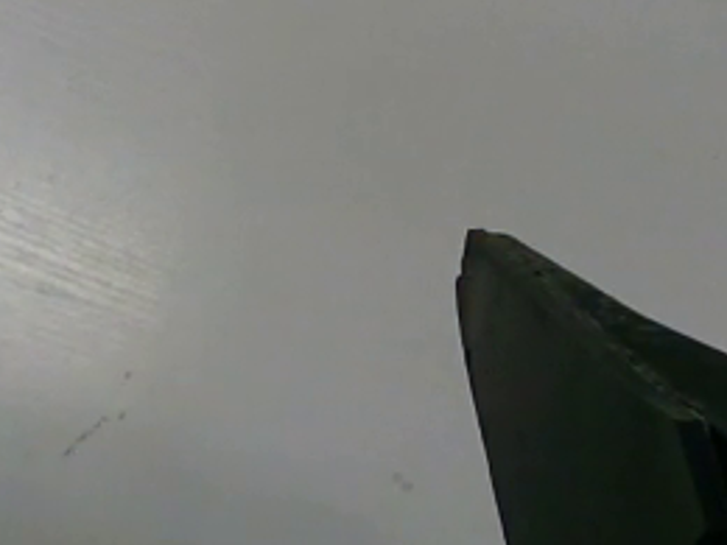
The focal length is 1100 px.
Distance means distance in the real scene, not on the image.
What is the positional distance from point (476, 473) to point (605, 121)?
6.34 inches

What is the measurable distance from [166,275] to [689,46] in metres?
0.257

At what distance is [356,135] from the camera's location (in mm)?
465

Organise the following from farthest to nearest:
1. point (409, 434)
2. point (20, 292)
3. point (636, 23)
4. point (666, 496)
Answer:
point (636, 23) → point (409, 434) → point (20, 292) → point (666, 496)

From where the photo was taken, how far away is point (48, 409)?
0.425 m

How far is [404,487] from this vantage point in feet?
1.508

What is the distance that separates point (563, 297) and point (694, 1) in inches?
17.09

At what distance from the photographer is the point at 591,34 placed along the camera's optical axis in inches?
19.59

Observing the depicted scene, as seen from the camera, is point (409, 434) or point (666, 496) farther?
point (409, 434)

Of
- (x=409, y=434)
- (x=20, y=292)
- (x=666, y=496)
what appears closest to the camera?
(x=666, y=496)

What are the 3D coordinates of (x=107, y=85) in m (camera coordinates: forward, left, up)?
(0.439, 0.105, 0.077)

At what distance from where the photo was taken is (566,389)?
0.111 meters

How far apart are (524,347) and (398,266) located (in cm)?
34.1

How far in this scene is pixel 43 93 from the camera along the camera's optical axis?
43.0 centimetres

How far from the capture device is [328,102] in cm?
46.3

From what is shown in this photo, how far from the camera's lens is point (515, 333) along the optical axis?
128 mm

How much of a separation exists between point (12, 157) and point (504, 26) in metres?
0.220

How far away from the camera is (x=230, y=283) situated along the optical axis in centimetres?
44.7

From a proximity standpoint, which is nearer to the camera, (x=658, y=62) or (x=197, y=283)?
(x=197, y=283)

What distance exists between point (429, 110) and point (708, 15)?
14.2 centimetres

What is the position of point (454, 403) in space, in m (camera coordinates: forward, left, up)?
(0.468, -0.035, -0.052)

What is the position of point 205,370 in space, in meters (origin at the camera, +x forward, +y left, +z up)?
(0.442, 0.063, -0.038)

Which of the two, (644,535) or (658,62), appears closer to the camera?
(644,535)
